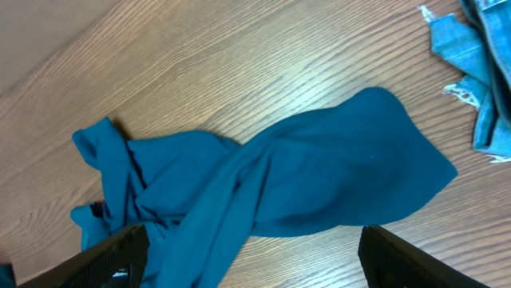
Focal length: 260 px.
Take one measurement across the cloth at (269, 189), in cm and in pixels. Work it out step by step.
Real span ~ 60.0 cm
Endpoints: (71, 213), (454, 168)
Span in pixels = sqrt((454 - 71)**2 + (213 - 168)**2) = 386 px
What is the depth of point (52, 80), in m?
0.509
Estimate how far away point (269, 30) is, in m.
0.380
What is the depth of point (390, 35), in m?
0.335
